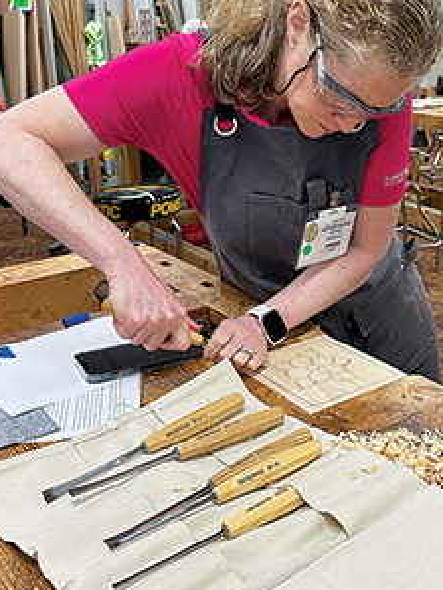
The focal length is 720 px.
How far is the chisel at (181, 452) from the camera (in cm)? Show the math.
Opposite edges: (72, 497), (283, 413)
Actual size: about 33.8 cm
Size in the image = sqrt((283 - 72)^2 + (497 - 413)^2) = 227 px
Depth = focal length * actual size / size in the image = 720 * 33.8 / 227 = 107.2 cm
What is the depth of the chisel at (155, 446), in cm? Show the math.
Opposite edges: (43, 499), (243, 399)
Actual size: about 33.5 cm
Size in the image = sqrt((243 - 43)^2 + (499 - 399)^2) = 224 px
Depth = focal length * actual size / size in the image = 720 * 33.5 / 224 = 107.7 cm
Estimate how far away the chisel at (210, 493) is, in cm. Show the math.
Opposite edges: (109, 549), (317, 440)
Actual size: about 32.1 cm
Size in the image = sqrt((317 - 109)^2 + (549 - 440)^2) = 235 px
Depth = focal length * actual size / size in the image = 720 * 32.1 / 235 = 98.3 cm
